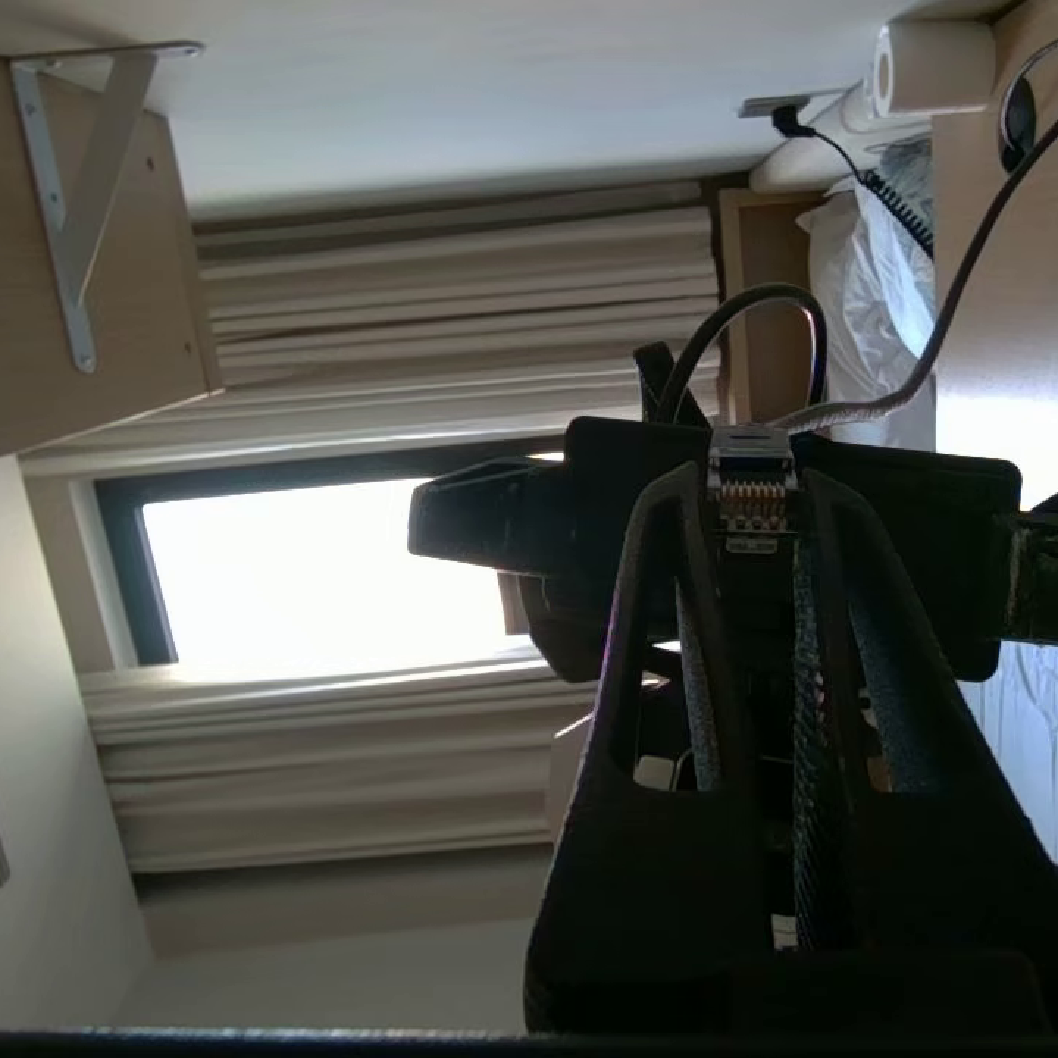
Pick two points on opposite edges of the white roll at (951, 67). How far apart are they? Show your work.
Real span ~ 11.1 cm
Endpoints: (873, 67), (994, 67)
Span in the image = 994 - 873 = 121 px
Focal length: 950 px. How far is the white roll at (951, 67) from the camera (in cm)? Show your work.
Distance from the camera = focal length * real span / span in the image = 950 * 11.1 / 121 = 87.1 cm
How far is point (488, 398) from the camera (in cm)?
230.0
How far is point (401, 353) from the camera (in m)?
2.23
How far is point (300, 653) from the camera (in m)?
2.88
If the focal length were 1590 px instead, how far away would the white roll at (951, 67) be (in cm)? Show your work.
Distance from the camera = focal length * real span / span in the image = 1590 * 11.1 / 121 = 145.9 cm
